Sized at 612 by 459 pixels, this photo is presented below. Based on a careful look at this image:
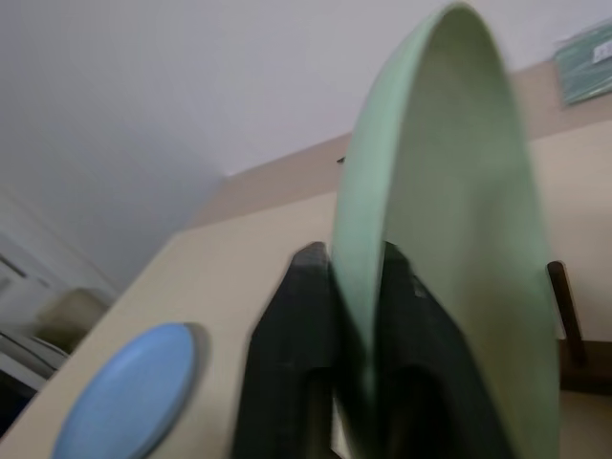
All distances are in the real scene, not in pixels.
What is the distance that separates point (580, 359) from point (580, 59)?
378 mm

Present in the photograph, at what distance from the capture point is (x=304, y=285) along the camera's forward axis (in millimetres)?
67

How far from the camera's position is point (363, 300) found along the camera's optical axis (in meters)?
0.065

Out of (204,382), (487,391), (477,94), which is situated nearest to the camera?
(487,391)

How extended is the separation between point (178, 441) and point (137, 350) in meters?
0.169

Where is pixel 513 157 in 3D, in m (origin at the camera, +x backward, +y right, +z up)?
(-0.185, 0.105, 0.035)

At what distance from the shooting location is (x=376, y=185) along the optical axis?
6.7 cm

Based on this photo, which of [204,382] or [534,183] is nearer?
[534,183]

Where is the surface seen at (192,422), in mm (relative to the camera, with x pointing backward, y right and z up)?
(-358, -104, -185)

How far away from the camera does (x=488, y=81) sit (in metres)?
0.156

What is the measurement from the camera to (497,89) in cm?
16.1

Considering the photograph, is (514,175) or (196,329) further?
(196,329)

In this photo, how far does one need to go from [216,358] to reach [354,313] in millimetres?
377

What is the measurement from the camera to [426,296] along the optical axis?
0.065 metres

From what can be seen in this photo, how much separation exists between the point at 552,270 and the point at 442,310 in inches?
6.06

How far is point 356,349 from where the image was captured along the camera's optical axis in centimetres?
6.5

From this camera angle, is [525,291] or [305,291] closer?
[305,291]

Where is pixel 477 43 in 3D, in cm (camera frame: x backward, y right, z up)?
(-13.6, 6.4, 6.7)

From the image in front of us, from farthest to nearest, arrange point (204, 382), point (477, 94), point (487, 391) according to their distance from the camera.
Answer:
point (204, 382) > point (477, 94) > point (487, 391)

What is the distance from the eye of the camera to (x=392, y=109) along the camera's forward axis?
0.233 ft

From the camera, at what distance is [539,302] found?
0.602 feet

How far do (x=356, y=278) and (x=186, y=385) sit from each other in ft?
1.257

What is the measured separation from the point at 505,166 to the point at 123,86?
82.2cm
